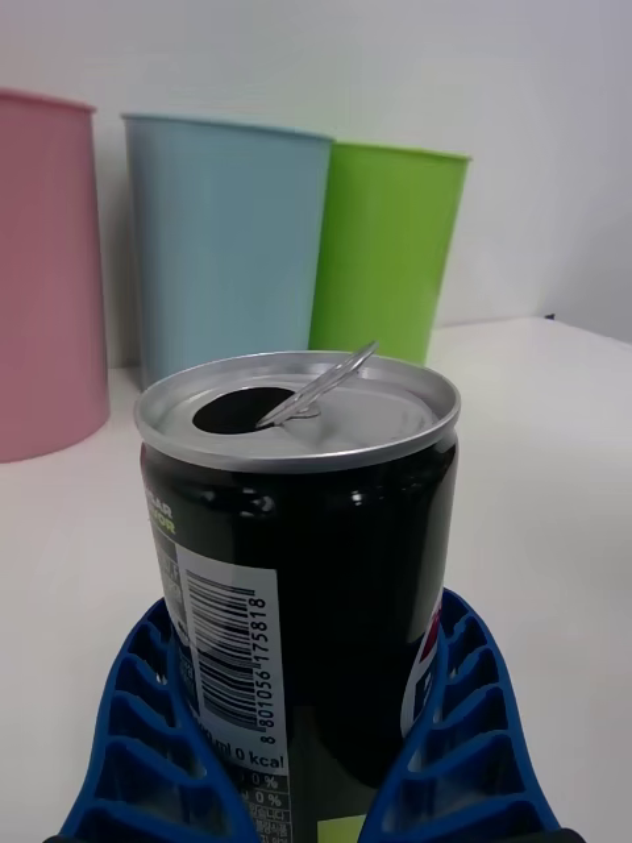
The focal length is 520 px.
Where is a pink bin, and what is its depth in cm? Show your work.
Pixel: (48, 271)
Edge pixels: (54, 99), (54, 451)
Apparent size = 451 − 99 = 352 px
Physical size ≈ 22.1 cm
Depth = focal length × physical size ÷ apparent size = 520 × 22.1 ÷ 352 = 32.6 cm
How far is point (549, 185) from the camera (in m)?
0.757
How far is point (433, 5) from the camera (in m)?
0.543
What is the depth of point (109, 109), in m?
0.428
